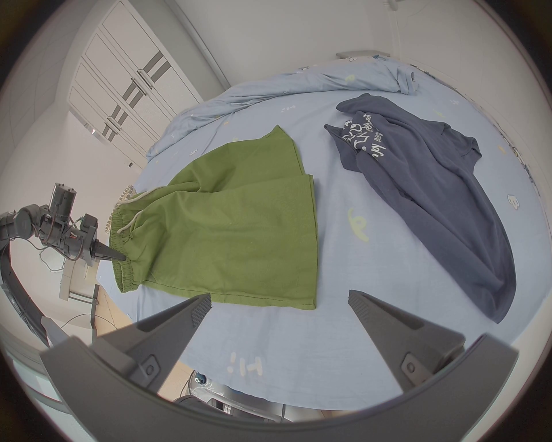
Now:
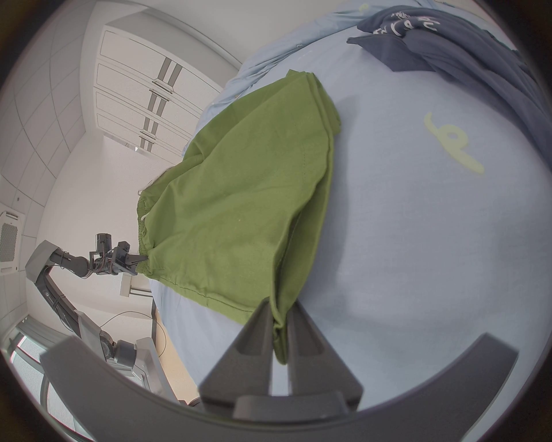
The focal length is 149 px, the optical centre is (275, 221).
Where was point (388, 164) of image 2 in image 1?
[324, 232]
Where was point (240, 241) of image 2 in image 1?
[242, 261]
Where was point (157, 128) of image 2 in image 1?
[125, 119]
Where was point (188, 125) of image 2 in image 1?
[157, 125]
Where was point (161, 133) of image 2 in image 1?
[127, 126]
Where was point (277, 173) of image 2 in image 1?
[268, 225]
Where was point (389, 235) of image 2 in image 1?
[320, 263]
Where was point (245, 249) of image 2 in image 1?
[247, 266]
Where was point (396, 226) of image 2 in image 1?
[323, 260]
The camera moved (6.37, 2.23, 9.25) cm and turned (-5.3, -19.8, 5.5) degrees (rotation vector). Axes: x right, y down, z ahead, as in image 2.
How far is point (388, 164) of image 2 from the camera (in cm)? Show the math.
Same point in image 1: (324, 232)
Lens distortion: too large to triangulate
Estimated depth ≈ 7.1 cm
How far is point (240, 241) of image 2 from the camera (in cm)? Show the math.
Same point in image 1: (242, 261)
Lens distortion: small
Without the rotation = (242, 261) rotated by (5.3, 19.8, -5.5) degrees = (297, 246)
Shift in x = 297 − 240 = 57 px
Pixels from centre = 297 − 275 = 22 px
Depth = (focal length × move right − pixels from centre × move ahead) / shift = (149 × 6.37 − 22 × 9.25) / 57 = (949.13 − 203.5) / 57 = 745.63 / 57 = 13.1 cm
